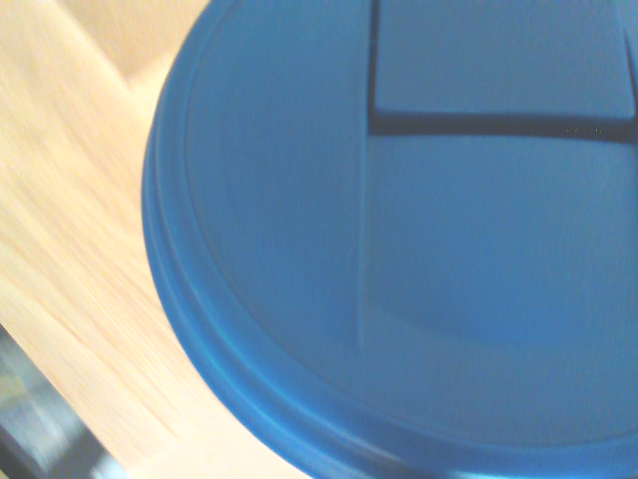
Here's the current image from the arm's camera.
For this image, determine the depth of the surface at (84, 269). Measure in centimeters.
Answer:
roughly 37.8 cm
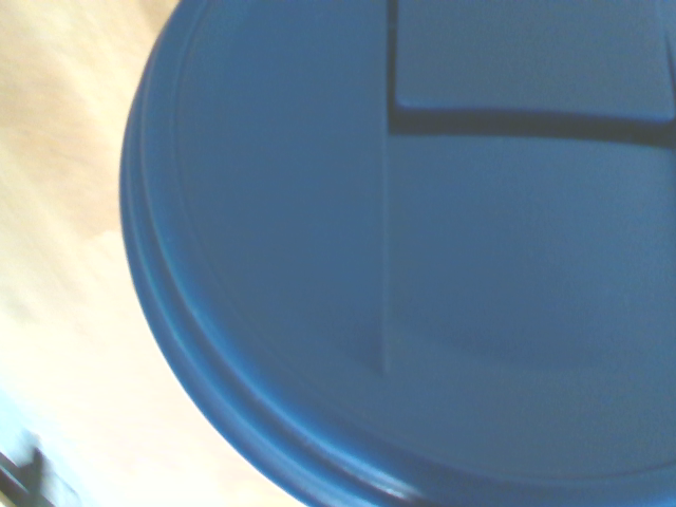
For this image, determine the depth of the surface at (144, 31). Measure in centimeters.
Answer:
roughly 37.3 cm
